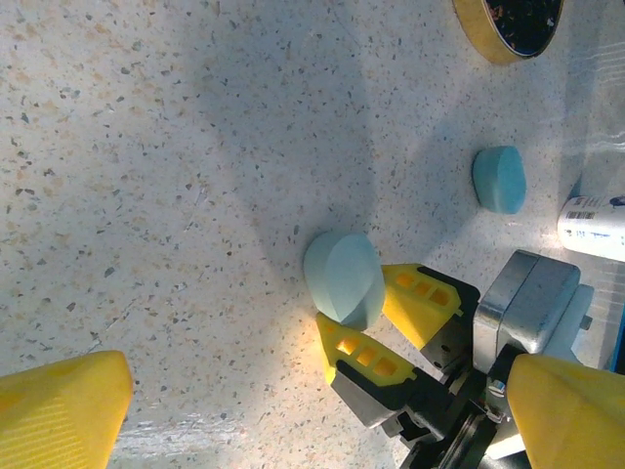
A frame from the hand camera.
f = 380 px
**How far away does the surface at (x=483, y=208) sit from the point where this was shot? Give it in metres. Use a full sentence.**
The depth of the surface at (x=483, y=208) is 0.330 m.

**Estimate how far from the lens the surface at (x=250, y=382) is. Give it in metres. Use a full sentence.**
The range from the camera to the surface at (x=250, y=382) is 0.206 m.

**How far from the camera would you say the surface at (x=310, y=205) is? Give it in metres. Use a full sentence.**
The estimated depth of the surface at (x=310, y=205) from the camera is 0.216 m.

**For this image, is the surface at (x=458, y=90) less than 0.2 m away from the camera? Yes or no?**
No.

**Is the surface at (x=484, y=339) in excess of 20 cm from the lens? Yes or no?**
No.

